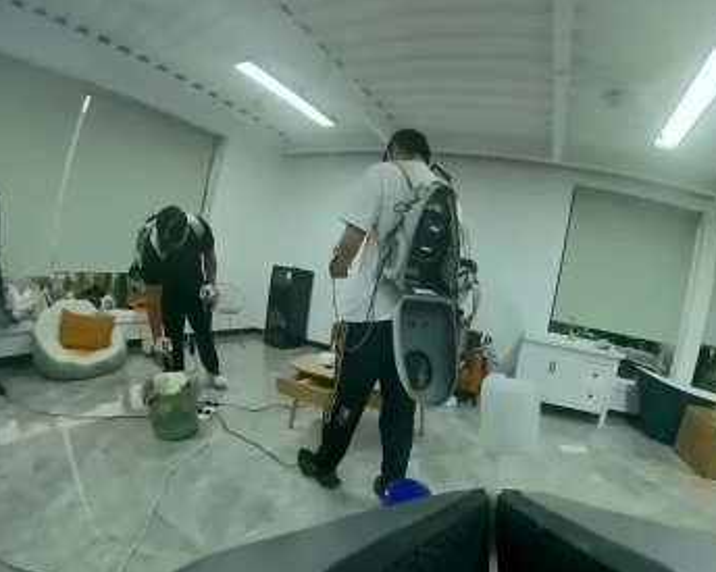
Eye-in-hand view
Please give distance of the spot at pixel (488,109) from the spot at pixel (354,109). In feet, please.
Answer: 4.3 ft
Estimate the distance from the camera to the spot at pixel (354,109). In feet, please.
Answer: 10.4 ft
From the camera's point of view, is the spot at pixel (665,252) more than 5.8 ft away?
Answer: Yes
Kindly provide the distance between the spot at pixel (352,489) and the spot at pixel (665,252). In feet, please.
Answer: 12.4 ft
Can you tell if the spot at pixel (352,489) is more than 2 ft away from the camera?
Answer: Yes
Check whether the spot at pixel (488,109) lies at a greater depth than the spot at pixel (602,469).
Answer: Yes
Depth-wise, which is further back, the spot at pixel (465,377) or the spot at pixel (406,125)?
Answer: The spot at pixel (406,125)
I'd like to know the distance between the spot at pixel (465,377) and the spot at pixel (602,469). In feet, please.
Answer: 4.8 ft
